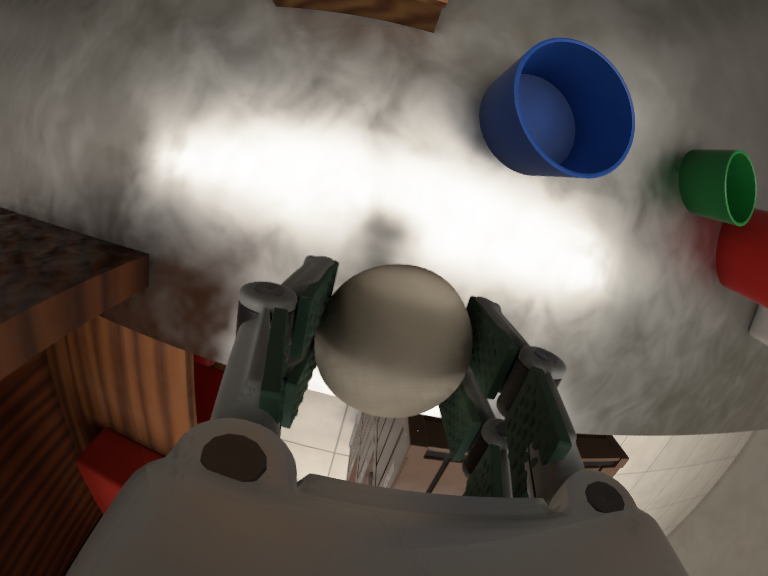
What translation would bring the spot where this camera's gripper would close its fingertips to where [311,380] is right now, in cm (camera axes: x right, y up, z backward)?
(-7.5, -6.8, -19.1)

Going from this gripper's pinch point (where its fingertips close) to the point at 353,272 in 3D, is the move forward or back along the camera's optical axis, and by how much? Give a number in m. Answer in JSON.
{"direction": "forward", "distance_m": 0.156}

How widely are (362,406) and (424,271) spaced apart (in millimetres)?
51

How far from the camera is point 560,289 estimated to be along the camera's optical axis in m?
0.287

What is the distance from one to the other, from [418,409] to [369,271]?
0.051 meters

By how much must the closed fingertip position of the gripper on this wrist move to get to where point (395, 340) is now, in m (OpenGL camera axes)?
(0.001, 0.008, 0.027)

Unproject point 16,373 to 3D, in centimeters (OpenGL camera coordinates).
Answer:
(-69.5, -16.2, -33.3)

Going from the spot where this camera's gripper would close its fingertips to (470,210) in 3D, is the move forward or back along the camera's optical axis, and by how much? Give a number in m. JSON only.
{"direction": "forward", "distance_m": 0.139}

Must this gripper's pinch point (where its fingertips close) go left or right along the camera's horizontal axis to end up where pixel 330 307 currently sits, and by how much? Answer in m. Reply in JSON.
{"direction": "left", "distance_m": 0.021}

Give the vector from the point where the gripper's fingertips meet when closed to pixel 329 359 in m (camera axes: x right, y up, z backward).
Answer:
(-0.021, 0.001, 0.020)

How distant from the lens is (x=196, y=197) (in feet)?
0.856

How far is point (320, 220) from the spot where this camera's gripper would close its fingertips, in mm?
172

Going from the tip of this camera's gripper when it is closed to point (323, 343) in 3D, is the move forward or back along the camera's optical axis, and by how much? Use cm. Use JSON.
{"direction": "back", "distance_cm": 1.7}

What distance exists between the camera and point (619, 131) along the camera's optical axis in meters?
0.178

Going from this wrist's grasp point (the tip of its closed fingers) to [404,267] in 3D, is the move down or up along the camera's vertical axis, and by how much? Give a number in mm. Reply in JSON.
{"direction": "up", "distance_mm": 31}

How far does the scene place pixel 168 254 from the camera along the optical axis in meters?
0.277

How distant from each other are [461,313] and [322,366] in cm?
5.1

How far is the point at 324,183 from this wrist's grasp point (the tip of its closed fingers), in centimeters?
17.9

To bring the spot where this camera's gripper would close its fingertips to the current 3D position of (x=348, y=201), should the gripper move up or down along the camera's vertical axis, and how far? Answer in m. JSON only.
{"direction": "up", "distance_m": 0.095}

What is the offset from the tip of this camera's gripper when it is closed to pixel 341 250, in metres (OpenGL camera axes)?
(-0.038, 0.056, -0.150)
